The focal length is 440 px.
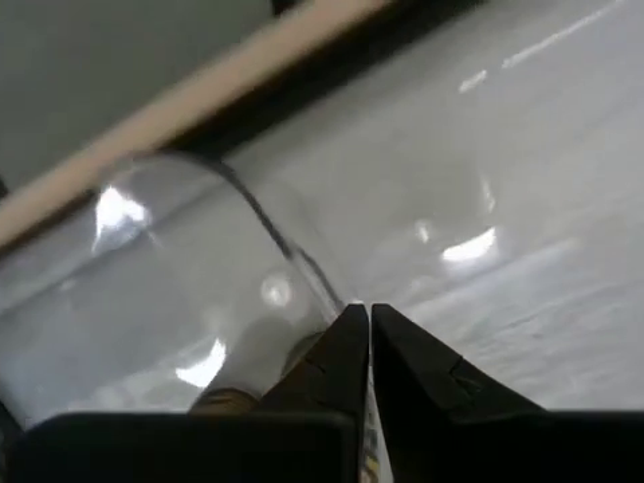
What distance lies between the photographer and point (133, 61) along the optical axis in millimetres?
213

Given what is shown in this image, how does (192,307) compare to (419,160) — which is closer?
(419,160)

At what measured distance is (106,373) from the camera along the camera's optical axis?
0.852ft

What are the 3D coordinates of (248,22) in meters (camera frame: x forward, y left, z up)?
(0.203, 0.034, 0.102)

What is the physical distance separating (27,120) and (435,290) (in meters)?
0.231

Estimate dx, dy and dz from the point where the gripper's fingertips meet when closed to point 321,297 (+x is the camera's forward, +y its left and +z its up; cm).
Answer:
(12.3, 1.2, -1.0)

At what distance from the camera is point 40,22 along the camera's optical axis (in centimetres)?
22.1

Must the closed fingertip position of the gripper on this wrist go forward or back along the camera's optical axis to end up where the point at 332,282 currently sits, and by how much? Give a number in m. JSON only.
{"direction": "forward", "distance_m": 0.121}

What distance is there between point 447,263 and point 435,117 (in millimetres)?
72

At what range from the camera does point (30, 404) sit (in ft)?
0.891

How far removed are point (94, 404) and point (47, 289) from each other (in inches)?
3.01

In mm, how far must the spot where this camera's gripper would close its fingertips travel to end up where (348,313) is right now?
11

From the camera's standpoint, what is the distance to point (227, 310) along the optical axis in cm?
24.1

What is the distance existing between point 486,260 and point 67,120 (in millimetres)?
226

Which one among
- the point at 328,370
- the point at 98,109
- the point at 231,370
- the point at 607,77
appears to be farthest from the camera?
the point at 231,370

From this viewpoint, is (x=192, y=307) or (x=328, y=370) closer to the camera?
(x=328, y=370)

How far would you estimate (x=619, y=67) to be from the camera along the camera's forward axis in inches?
7.53

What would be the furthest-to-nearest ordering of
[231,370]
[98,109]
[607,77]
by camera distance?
[231,370]
[98,109]
[607,77]

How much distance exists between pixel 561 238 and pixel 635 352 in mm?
75

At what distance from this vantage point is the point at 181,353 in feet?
0.822

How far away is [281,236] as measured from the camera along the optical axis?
0.227 m

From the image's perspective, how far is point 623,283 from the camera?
213 mm

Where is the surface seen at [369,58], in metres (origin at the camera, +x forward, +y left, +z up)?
(0.202, -0.022, 0.085)

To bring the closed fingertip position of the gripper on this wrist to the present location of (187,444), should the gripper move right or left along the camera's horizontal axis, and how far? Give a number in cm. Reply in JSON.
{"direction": "left", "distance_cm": 2.3}

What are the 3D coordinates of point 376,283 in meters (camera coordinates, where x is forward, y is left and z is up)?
(0.227, -0.028, -0.022)

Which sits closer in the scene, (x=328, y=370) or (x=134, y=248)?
(x=328, y=370)

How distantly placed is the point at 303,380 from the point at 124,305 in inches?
8.33
